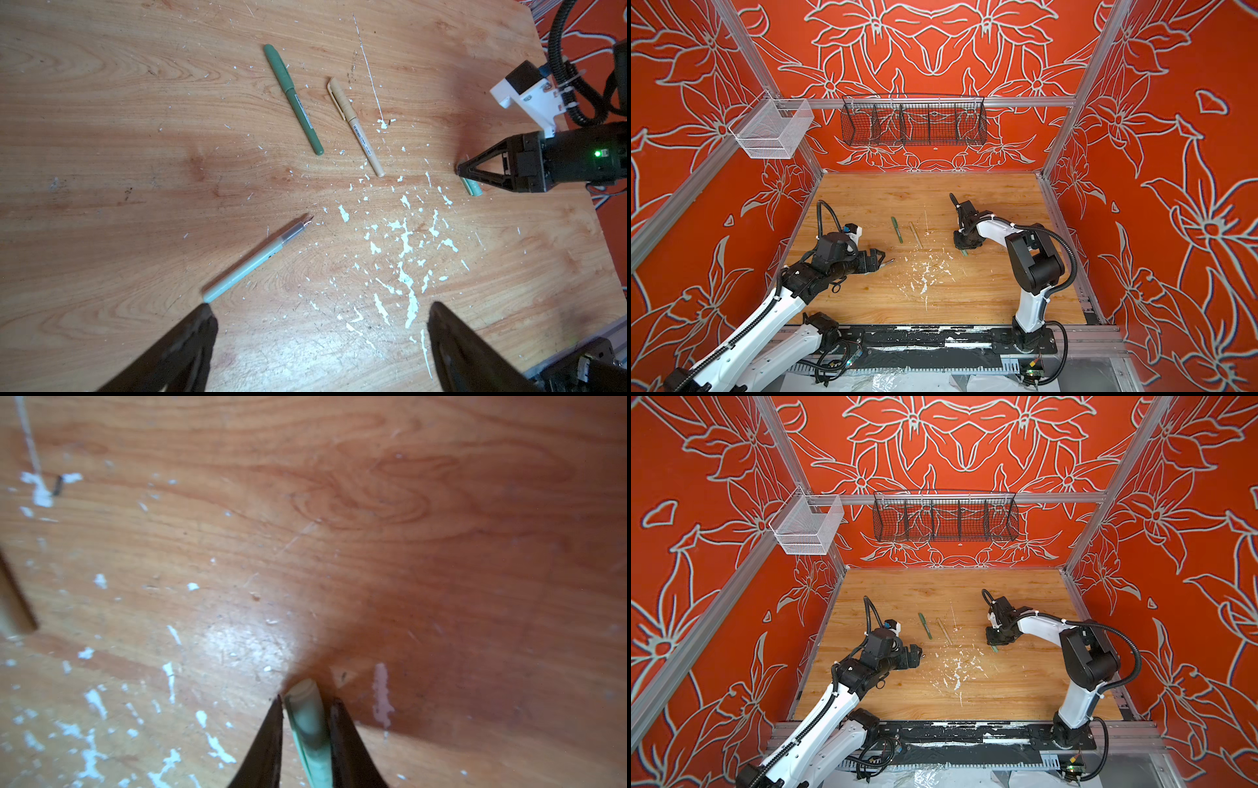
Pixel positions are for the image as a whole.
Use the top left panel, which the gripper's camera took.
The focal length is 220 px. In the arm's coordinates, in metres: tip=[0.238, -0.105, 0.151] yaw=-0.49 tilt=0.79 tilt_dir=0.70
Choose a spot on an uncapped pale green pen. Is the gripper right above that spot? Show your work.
Uncapped pale green pen: pixel (258, 259)
Going straight down, the gripper lands at: (267, 278)
Gap right in the image ≈ -0.010 m
Gap up in the image ≈ 0.017 m
Image right, in the arm's axes = (cos(yaw), sin(yaw)) = (cos(-0.49), sin(-0.49)) = (0.882, -0.471)
Image up, in the arm's axes = (-sin(yaw), cos(yaw)) = (0.471, 0.882)
Move = gap right × image right + gap up × image up = -0.010 × (0.882, -0.471) + 0.017 × (0.471, 0.882) = (-0.001, 0.020) m
Goal = tip + move = (0.238, -0.105) + (-0.001, 0.020) = (0.237, -0.085) m
Length of the move = √((-0.001)² + 0.020²) = 0.02002 m
Lined up (within 0.02 m)? 0.02002 ≥ 0.02, so no
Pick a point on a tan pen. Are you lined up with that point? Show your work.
Tan pen: pixel (356, 127)
Going straight down, the gripper lands at: (267, 278)
Gap right in the image ≈ 0.105 m
Gap up in the image ≈ 0.171 m
Image right, in the arm's axes = (cos(yaw), sin(yaw)) = (cos(-0.49), sin(-0.49)) = (0.882, -0.471)
Image up, in the arm's axes = (-sin(yaw), cos(yaw)) = (0.471, 0.882)
Move = gap right × image right + gap up × image up = 0.105 × (0.882, -0.471) + 0.171 × (0.471, 0.882) = (0.173, 0.101) m
Goal = tip + move = (0.238, -0.105) + (0.173, 0.101) = (0.411, -0.004) m
Length of the move = √(0.173² + 0.101²) = 0.200 m
Lined up (within 0.02 m)? 0.200 ≥ 0.02, so no
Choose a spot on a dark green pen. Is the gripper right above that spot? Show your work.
Dark green pen: pixel (294, 98)
Going straight down, the gripper lands at: (267, 278)
Gap right in the image ≈ 0.020 m
Gap up in the image ≈ 0.190 m
Image right, in the arm's axes = (cos(yaw), sin(yaw)) = (cos(-0.49), sin(-0.49)) = (0.882, -0.471)
Image up, in the arm's axes = (-sin(yaw), cos(yaw)) = (0.471, 0.882)
Move = gap right × image right + gap up × image up = 0.020 × (0.882, -0.471) + 0.190 × (0.471, 0.882) = (0.107, 0.158) m
Goal = tip + move = (0.238, -0.105) + (0.107, 0.158) = (0.345, 0.053) m
Length of the move = √(0.107² + 0.158²) = 0.191 m
Lined up (within 0.02 m)? 0.191 ≥ 0.02, so no
